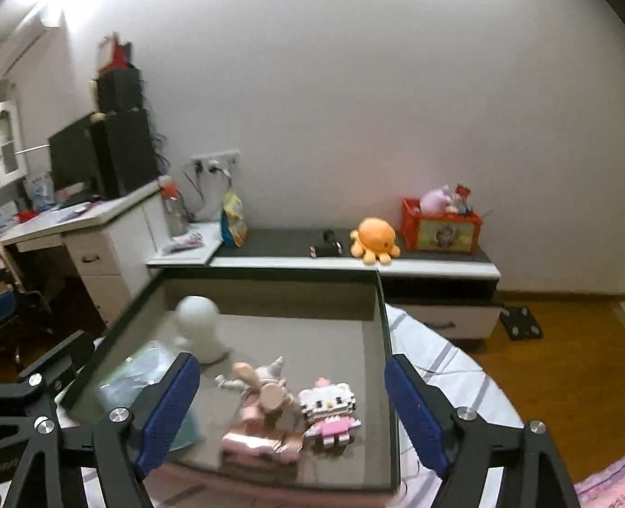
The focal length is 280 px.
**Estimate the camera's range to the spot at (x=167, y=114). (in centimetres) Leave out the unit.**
111.3

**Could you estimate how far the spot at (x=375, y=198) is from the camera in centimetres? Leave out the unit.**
125.0

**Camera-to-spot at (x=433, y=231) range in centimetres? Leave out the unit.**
106.4

